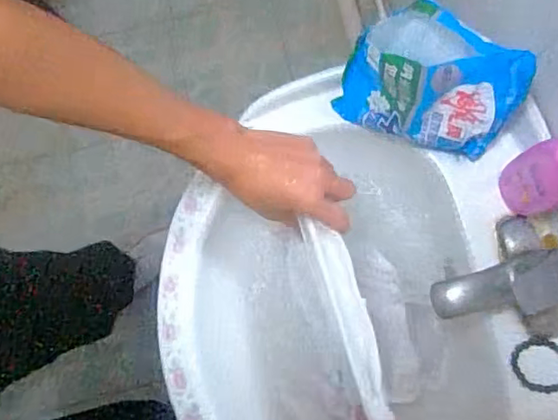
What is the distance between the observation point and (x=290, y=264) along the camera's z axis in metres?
0.702

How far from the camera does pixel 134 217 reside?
4.734 ft

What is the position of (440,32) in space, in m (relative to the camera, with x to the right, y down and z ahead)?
(0.168, -0.183, 0.555)

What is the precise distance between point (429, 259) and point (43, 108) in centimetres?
47.9

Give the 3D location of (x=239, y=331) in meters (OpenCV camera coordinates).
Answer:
(-0.045, 0.141, 0.695)

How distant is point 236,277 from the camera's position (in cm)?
70.1

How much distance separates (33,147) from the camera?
1.481 metres

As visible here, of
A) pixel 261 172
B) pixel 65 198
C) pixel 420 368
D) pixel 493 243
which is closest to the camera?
pixel 261 172

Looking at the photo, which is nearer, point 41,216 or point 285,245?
point 285,245

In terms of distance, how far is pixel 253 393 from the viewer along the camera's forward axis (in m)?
0.683

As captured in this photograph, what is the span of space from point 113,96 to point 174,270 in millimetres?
278

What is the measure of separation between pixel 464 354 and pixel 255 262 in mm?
265

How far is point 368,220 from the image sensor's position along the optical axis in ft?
2.340

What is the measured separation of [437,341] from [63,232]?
1140mm

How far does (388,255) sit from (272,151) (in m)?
0.270

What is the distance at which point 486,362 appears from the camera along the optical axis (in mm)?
637

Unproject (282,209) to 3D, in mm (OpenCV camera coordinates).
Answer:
(4, -2, 529)

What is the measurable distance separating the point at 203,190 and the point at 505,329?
36.7cm

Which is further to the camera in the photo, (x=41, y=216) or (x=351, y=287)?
(x=41, y=216)

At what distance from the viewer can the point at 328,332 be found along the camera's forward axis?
695 mm

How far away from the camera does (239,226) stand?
0.701m

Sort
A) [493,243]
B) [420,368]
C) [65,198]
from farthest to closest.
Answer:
[65,198] → [420,368] → [493,243]
